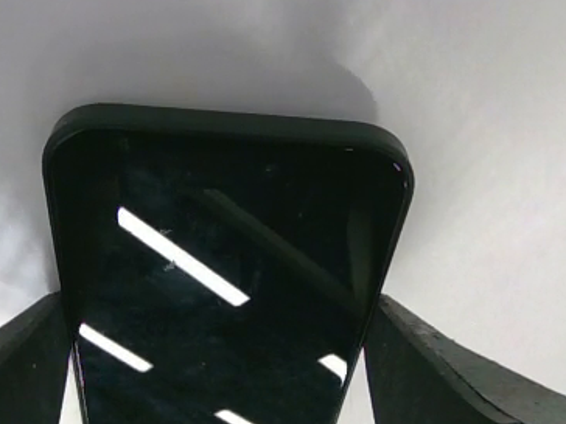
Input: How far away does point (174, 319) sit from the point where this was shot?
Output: 13.5 cm
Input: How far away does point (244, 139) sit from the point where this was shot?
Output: 10.9 cm
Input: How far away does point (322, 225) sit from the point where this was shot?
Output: 12.3 cm
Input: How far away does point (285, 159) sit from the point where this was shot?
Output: 11.2 cm
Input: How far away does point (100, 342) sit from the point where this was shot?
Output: 13.8 cm
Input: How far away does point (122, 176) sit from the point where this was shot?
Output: 11.0 cm
